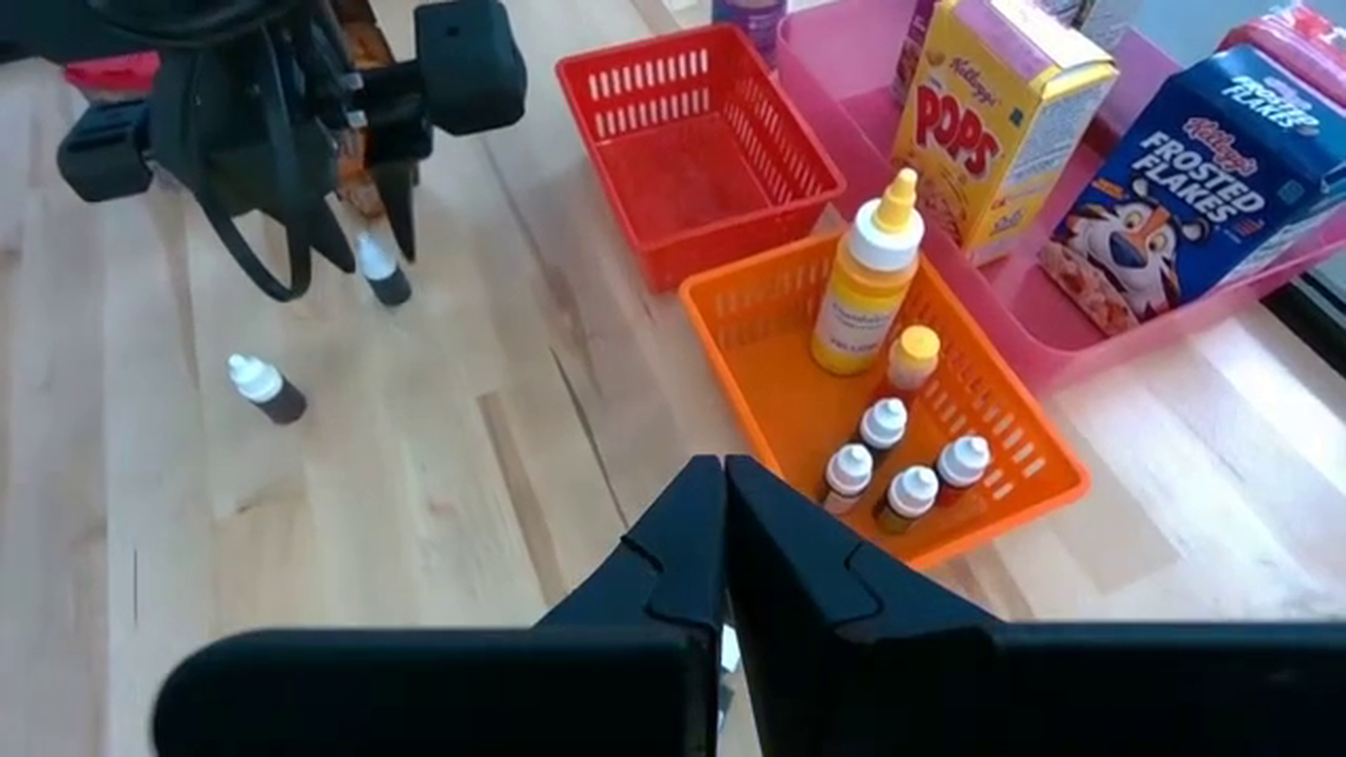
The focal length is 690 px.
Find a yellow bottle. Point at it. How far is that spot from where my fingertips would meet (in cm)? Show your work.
Where the fingertips would meet: at (734, 492), depth ~ 10.9 cm
Yellow bottle: at (875, 263), depth ~ 27.3 cm
Ahead = object depth - fingertip depth = 27.3 - 10.9 = 16.4 cm
Right of the fingertips ~ 7.3 cm
Down from the fingertips ~ -6.4 cm
Distance = sqrt(ahead**2 + right**2 + down**2) = sqrt(16.4**2 + 7.3**2 + (-6.4)**2) = 19.1 cm
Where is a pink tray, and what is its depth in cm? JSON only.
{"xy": [838, 38], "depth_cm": 41.5}
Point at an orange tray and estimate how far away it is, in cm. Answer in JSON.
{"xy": [749, 301], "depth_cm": 33.1}
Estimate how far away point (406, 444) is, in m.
0.334
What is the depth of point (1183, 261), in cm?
30.0
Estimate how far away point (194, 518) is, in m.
0.317
